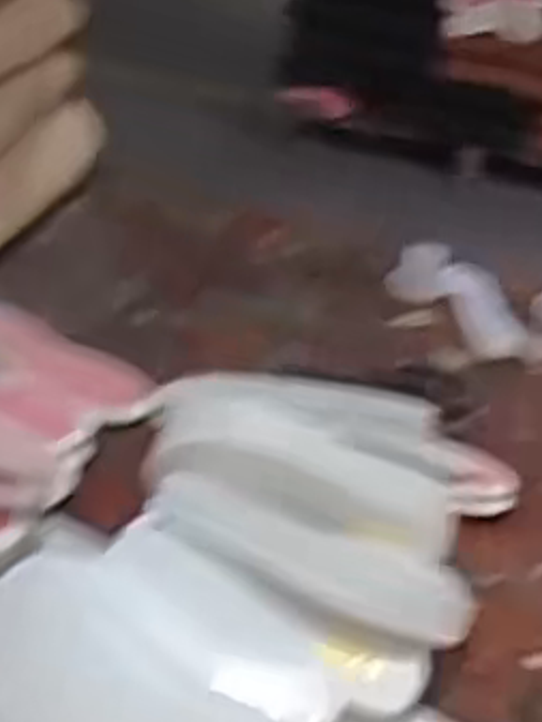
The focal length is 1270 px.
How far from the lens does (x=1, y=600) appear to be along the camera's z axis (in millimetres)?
794

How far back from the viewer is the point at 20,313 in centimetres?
113.3

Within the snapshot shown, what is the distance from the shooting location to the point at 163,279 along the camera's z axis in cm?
120.4

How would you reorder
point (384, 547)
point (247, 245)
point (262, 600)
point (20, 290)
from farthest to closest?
point (247, 245) → point (20, 290) → point (384, 547) → point (262, 600)

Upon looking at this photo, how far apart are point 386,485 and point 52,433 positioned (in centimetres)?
27.0

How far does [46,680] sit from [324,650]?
172 mm

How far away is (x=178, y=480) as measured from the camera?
889mm

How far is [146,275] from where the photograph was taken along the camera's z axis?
1202 millimetres

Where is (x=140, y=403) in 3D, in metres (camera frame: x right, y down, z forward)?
(-0.106, 0.035, 1.033)

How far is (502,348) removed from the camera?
3.922ft

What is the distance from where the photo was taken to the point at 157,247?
1.229 metres

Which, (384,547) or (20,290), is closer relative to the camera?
(384,547)

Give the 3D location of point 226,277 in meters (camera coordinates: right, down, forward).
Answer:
(-0.043, -0.081, 1.230)

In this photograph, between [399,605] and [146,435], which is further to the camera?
[146,435]

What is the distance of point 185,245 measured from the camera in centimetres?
124.8

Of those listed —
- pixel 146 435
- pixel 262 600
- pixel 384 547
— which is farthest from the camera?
pixel 146 435

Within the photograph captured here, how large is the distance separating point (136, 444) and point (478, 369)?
13.65 inches

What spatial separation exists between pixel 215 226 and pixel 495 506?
475mm

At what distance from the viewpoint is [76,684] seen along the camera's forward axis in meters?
0.774

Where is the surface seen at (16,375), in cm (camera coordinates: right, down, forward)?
(-21.1, 1.2, 105.2)

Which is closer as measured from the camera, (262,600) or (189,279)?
(262,600)

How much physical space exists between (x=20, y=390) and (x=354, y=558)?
12.87 inches

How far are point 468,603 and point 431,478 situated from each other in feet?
0.493
